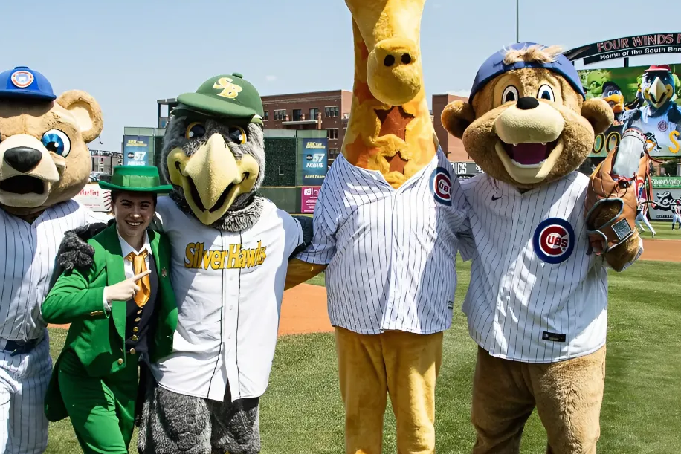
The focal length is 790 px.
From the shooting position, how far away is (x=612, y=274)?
13.4 m

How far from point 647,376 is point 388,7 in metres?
4.52

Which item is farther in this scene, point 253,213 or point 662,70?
point 662,70

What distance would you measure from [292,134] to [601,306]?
23540 millimetres

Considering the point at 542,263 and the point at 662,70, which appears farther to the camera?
the point at 662,70

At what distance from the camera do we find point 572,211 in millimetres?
3677

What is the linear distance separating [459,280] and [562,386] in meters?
8.25

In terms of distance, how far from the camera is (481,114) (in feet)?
12.9

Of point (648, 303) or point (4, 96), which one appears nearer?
point (4, 96)

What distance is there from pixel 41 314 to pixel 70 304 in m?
0.36

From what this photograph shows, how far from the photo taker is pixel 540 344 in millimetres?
3644

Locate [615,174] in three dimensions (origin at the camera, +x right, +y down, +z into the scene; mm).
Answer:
(1212, -230, 3521)

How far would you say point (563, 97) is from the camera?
151 inches

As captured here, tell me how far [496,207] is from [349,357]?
3.30ft

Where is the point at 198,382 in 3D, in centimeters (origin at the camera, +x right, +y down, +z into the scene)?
(-61, 67, 341)

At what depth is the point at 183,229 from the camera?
11.4 feet

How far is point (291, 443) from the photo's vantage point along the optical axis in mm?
5167

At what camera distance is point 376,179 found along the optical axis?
12.5 ft

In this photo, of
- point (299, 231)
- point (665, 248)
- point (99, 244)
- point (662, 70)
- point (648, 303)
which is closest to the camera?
point (99, 244)

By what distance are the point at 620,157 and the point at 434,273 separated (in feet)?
3.22

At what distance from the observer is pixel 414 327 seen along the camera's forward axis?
366 centimetres

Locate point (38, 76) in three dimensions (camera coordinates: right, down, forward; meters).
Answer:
(-1.37, -0.68, 3.60)

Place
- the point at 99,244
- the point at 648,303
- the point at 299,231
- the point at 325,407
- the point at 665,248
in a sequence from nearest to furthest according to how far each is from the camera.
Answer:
the point at 99,244, the point at 299,231, the point at 325,407, the point at 648,303, the point at 665,248
